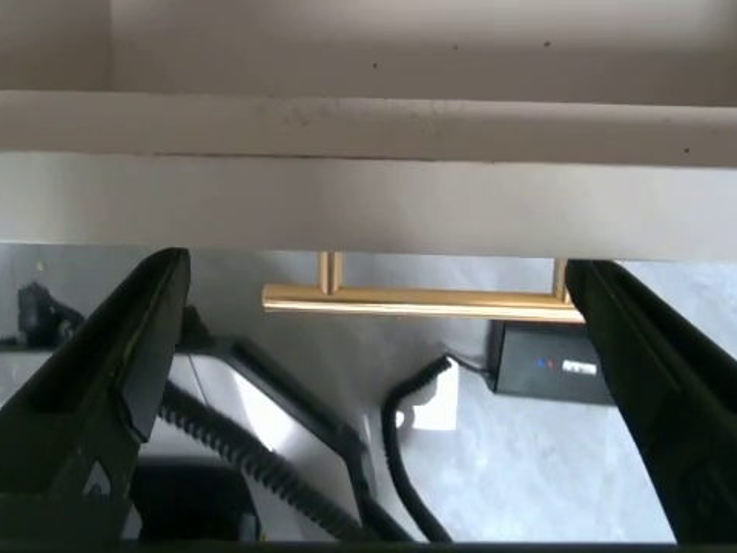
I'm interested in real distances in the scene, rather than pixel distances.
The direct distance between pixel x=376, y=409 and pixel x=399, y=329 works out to 12.4 cm.
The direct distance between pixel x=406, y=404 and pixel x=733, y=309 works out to 45.0 cm.
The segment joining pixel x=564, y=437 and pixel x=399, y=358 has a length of 26.3 cm.
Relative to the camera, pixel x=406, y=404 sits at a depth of 70.4 cm.
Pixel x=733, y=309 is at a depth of 67.9 cm.
